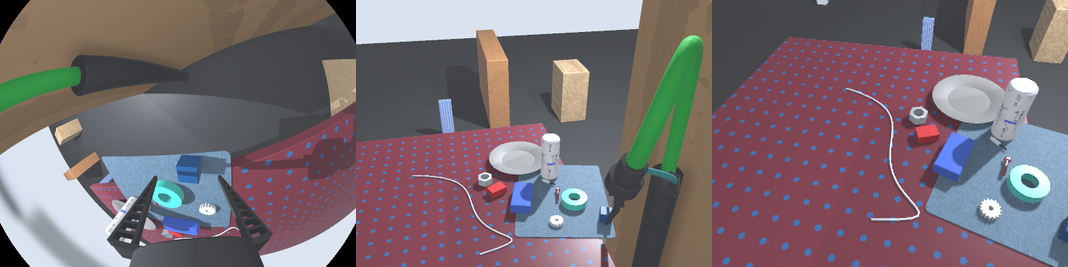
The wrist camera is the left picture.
Work out how the tool tip must move in its own frame to touch the roll of tape.

Expressed in the hand's own frame, the displacement to the roll of tape is 1.1 inches left, 2.2 inches down and 1.6 inches forward.

how far left-right is the gear relative to the hand

The sideways correction needed to align the end effector with the gear is 1.9 inches right.

how much further does the gripper need to advance to be level with the gear

To be level with the gear, the gripper must still advance 1.5 inches.

Is the TCP nearer the block seen at (189,169) or the nut?

Of the two candidates, the block seen at (189,169) and the nut, the one nearest the TCP is the block.

In camera terms, does the TCP go up or down to point at the gear?

As shown by the wrist cam, the gripper reaches the gear in aim by moving down.

